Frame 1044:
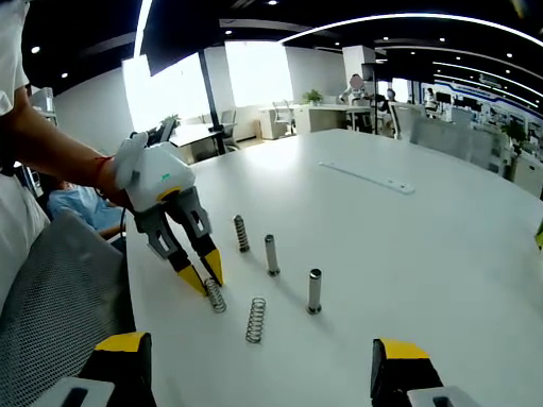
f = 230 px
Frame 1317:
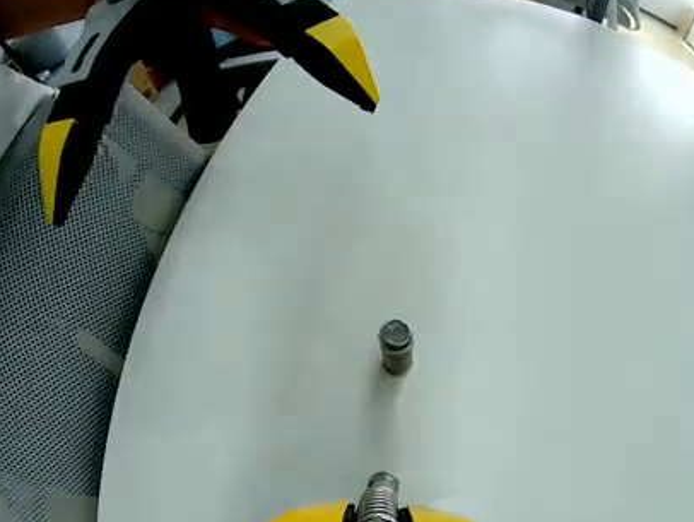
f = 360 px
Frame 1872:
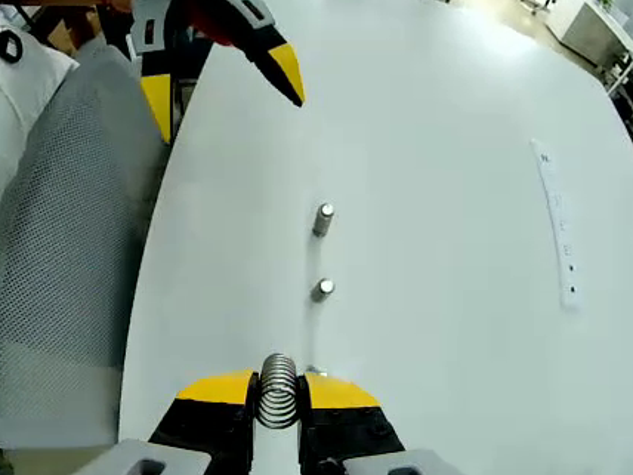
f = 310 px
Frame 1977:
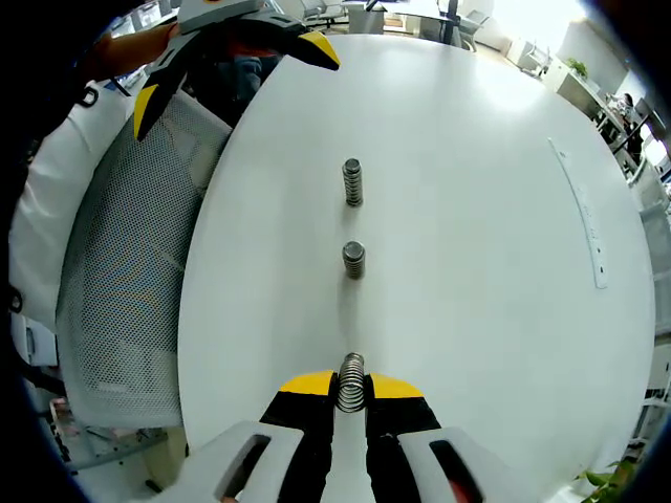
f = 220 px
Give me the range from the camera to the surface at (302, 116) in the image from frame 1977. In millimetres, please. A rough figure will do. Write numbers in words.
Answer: Two hundred fifty-nine millimetres
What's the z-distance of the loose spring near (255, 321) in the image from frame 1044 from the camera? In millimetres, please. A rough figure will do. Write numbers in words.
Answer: Two hundred twenty-three millimetres
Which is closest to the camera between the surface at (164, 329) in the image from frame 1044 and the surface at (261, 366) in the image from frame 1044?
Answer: The surface at (261, 366) in the image from frame 1044
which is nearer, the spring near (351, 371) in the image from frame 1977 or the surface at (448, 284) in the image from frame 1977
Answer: The spring near (351, 371) in the image from frame 1977
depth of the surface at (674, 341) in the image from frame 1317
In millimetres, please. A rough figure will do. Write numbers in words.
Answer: One hundred eighty-two millimetres
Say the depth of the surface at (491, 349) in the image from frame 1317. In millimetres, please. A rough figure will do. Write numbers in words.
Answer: One hundred ninety-nine millimetres
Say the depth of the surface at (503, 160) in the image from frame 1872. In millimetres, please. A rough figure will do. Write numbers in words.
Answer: Four hundred twenty-three millimetres
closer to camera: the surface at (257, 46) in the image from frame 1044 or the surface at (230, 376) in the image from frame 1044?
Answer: The surface at (230, 376) in the image from frame 1044
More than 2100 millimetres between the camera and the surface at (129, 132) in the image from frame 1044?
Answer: Yes
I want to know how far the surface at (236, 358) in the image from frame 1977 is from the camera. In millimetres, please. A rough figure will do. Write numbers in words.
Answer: One hundred eighty-six millimetres
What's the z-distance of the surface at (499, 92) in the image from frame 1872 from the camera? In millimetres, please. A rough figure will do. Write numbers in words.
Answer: Four hundred eighty-three millimetres
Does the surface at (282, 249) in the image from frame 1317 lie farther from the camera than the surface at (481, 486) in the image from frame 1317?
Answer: Yes
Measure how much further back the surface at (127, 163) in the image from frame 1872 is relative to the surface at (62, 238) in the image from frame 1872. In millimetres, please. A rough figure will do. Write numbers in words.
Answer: Seventy-three millimetres
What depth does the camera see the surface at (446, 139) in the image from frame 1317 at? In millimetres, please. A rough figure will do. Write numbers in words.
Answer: Two hundred eighty-five millimetres
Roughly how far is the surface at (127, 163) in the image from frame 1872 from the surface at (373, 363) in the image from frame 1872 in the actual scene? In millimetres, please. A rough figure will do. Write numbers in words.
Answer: Three hundred fifty-seven millimetres
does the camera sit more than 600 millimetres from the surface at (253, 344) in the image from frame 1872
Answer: No
